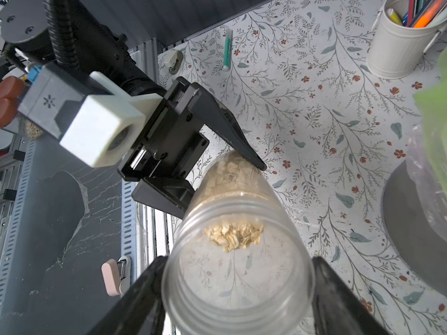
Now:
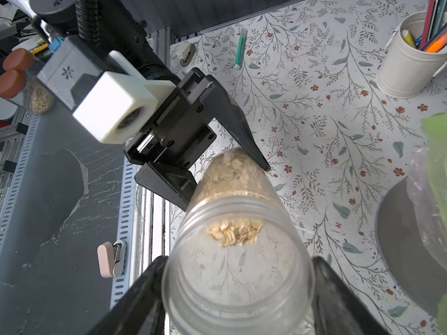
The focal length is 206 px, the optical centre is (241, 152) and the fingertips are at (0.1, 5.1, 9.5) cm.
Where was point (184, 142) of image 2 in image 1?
[178, 152]
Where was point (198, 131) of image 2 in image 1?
[190, 139]
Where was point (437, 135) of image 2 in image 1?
[430, 108]
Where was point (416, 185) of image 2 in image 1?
[416, 164]
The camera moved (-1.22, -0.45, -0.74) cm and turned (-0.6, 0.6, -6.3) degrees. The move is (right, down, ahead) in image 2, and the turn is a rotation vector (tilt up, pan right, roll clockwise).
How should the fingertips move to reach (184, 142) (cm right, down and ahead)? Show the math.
Same point in image 1: (178, 152)
Lens distortion: small
Corrected for the turn = (178, 152) rotated by (0.6, -0.6, 6.3) degrees = (176, 143)
Disparity in x = 176 - 184 = -8 px, too small to triangulate
Depth ~ 20.2 cm
Right of the camera = (x - centre x) * depth / focal length = (184 - 241) * 20.2 / 206 = -5.6 cm
Down from the camera = (y - centre y) * depth / focal length = (142 - 152) * 20.2 / 206 = -1.0 cm
From the fingertips = (right, down, depth) - fingertips = (-5.6, -1.0, 20.2) - (0.1, 5.1, 9.5) = (-5.7, -6.1, 10.7) cm
Between the fingers? no
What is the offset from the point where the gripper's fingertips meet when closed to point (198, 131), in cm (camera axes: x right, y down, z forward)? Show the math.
Same point in image 1: (190, 139)
Lens distortion: small
Corrected for the turn = (190, 139) rotated by (0.6, -0.6, 6.3) degrees = (190, 131)
Disparity in x = 190 - 198 = -8 px, too small to triangulate
Depth ~ 20.7 cm
Right of the camera = (x - centre x) * depth / focal length = (198 - 241) * 20.7 / 206 = -4.3 cm
Down from the camera = (y - centre y) * depth / focal length = (131 - 152) * 20.7 / 206 = -2.1 cm
From the fingertips = (right, down, depth) - fingertips = (-4.3, -2.1, 20.7) - (0.1, 5.1, 9.5) = (-4.4, -7.2, 11.2) cm
Between the fingers? no
